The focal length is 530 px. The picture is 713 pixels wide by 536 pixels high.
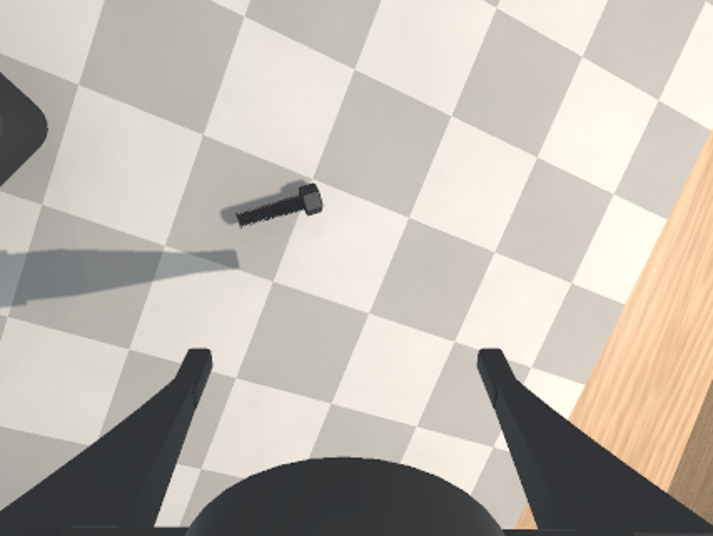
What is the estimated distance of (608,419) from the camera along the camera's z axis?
342 millimetres

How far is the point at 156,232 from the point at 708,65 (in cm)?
30.4

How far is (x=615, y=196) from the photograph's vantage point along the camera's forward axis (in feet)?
0.99

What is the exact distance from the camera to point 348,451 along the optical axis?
0.30m

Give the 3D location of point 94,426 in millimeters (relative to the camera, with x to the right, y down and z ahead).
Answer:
(-129, 78, 254)

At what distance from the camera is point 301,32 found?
0.783 ft

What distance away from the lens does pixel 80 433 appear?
0.25 m

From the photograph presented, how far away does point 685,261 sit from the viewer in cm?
32.8

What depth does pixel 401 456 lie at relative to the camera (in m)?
0.31

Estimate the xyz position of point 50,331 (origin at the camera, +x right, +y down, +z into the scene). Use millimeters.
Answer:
(-142, 30, 239)

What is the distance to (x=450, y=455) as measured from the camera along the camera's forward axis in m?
0.32
